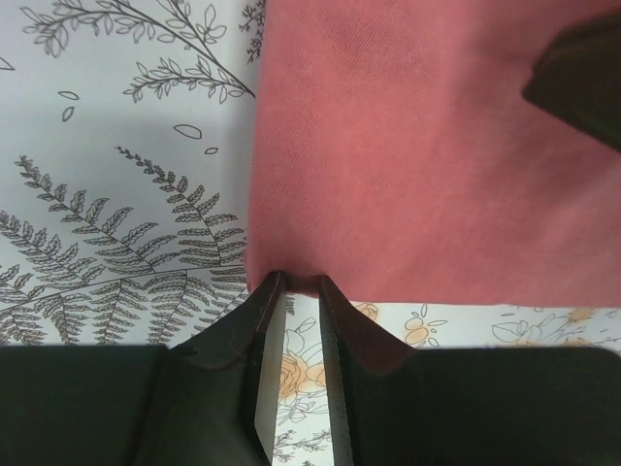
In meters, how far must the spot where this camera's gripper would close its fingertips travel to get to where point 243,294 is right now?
0.03

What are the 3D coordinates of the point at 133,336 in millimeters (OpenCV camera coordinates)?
(-71, 42, 159)

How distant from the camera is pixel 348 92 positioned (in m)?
0.12

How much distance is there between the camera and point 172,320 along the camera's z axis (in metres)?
0.16

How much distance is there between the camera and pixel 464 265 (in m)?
0.16

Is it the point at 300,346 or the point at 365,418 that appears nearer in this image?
the point at 365,418

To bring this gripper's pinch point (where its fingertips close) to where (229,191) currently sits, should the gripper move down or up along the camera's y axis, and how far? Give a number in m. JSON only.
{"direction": "up", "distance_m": 0.034}

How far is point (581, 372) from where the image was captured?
3.2 centimetres

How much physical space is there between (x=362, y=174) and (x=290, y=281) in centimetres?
4.9

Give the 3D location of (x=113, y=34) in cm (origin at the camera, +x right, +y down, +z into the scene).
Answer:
(-5.1, -5.4, 10.1)

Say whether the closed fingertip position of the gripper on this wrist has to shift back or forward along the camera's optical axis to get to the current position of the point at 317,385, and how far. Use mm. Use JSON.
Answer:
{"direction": "forward", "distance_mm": 53}

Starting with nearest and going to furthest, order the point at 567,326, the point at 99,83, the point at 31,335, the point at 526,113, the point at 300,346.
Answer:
the point at 99,83 → the point at 526,113 → the point at 31,335 → the point at 300,346 → the point at 567,326

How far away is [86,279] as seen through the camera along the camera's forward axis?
140mm

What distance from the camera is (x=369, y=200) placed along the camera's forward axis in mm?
138

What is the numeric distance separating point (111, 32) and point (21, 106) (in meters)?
0.03

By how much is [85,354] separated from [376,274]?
0.435ft

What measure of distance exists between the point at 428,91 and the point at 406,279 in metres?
0.08

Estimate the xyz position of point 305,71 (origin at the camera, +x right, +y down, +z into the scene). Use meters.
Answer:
(0.001, -0.047, 0.109)

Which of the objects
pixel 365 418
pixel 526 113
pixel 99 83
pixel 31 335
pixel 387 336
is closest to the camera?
pixel 365 418

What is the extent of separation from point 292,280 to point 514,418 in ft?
0.40

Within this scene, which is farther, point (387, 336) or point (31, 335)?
point (31, 335)

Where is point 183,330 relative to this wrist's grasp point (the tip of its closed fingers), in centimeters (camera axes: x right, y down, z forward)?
(-5.0, 2.2, 1.3)

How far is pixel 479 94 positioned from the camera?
12.1cm

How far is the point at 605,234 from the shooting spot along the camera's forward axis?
15.9cm

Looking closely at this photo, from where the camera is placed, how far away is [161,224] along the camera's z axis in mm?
134

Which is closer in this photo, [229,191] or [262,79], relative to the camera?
[262,79]

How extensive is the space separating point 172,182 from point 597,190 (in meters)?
0.16
